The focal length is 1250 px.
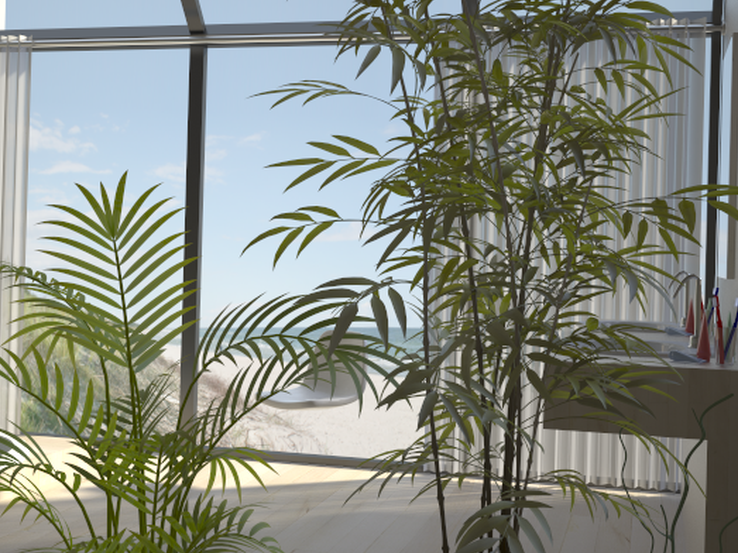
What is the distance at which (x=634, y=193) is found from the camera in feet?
18.5

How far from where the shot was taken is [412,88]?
53.5ft

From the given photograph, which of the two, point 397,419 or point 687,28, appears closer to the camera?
point 687,28

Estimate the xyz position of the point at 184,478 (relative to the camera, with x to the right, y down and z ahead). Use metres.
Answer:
(-0.33, 0.37, 2.25)

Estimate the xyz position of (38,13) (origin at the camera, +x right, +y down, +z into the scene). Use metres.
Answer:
(-4.17, -3.33, 15.43)

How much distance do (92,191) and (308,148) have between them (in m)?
2.87

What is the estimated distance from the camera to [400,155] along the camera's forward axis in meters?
16.4

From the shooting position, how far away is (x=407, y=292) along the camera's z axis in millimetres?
16382

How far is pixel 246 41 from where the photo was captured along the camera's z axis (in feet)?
19.7

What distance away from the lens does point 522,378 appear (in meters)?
5.74

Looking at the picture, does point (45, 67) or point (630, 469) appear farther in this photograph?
point (45, 67)

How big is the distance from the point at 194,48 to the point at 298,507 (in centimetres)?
244

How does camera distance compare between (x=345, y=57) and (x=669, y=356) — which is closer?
(x=669, y=356)

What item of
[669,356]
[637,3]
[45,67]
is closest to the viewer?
[637,3]

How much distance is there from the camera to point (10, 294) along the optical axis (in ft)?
20.8

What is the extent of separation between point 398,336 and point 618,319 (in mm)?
10866

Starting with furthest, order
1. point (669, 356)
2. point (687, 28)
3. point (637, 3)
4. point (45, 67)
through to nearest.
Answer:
point (45, 67), point (687, 28), point (669, 356), point (637, 3)

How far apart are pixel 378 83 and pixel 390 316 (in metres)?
3.05

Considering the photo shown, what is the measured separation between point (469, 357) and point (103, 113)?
47.9ft

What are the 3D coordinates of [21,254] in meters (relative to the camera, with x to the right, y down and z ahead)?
(-1.79, -0.11, 6.34)

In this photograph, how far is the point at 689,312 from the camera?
4554mm

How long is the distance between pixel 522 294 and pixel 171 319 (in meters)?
0.63

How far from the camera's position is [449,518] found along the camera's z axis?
498 centimetres
